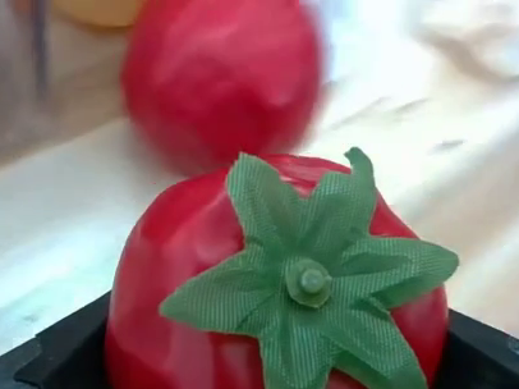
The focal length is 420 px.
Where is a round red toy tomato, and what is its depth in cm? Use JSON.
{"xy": [278, 325], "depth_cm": 6.0}
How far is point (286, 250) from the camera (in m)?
0.063
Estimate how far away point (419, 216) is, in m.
0.184
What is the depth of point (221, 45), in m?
0.110
